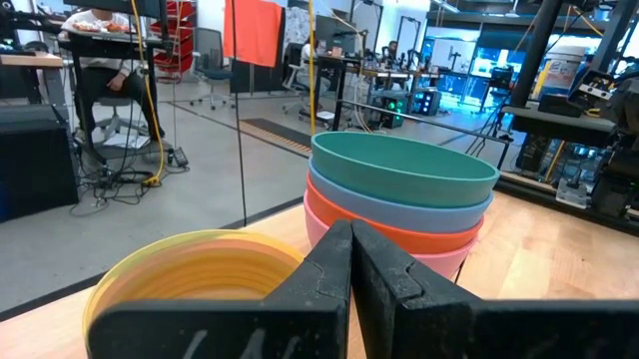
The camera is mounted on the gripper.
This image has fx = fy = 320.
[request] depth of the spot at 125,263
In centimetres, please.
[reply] I'd say 18.8 cm.
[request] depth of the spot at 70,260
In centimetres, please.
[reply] I'd say 150.4 cm.
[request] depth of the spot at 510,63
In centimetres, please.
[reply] I'd say 467.3 cm.
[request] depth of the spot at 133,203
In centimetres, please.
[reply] I'd say 201.6 cm.
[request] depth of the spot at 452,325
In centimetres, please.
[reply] I'd say 4.1 cm.
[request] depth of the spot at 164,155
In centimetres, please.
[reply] I'd say 257.9 cm.
